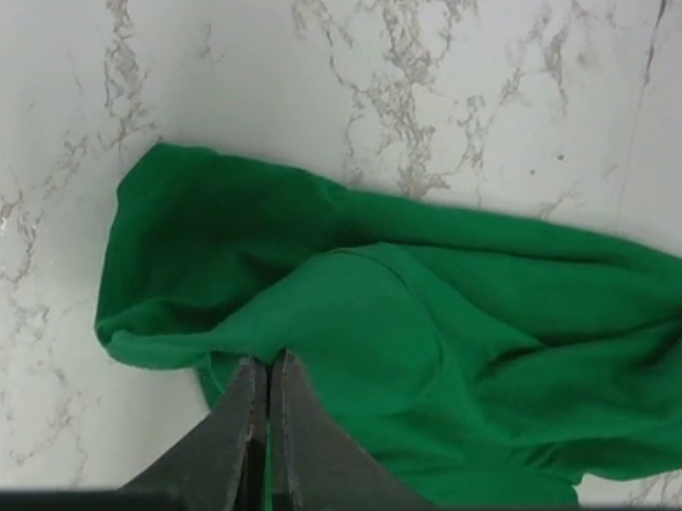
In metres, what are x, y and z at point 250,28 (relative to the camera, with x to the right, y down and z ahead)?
(-0.049, -0.120, 0.365)

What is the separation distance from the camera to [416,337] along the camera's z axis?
14.58 inches

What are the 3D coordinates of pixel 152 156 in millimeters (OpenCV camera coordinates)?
(-96, -51, 343)

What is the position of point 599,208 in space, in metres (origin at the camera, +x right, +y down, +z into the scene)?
(0.165, -0.030, 0.459)

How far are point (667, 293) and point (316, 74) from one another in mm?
271

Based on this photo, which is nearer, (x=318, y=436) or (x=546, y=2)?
(x=318, y=436)

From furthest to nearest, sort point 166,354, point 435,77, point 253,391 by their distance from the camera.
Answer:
point 435,77, point 166,354, point 253,391

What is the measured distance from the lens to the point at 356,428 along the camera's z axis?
389 millimetres

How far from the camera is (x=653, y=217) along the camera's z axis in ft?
1.561

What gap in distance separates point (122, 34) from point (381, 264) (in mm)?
178

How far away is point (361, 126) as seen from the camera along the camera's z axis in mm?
392

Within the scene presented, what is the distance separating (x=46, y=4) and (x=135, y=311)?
156 millimetres

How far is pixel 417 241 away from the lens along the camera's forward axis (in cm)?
39.9

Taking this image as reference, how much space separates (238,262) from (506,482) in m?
0.227

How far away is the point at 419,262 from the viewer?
385mm

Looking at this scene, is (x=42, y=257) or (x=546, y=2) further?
(x=546, y=2)

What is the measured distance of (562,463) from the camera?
17.57 inches

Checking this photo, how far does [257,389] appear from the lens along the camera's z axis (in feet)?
0.387

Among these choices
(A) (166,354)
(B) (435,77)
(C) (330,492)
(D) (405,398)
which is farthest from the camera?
(B) (435,77)

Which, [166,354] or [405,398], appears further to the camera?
[405,398]

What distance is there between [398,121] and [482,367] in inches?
6.05

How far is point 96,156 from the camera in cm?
33.9

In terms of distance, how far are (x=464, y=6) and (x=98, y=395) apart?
303mm
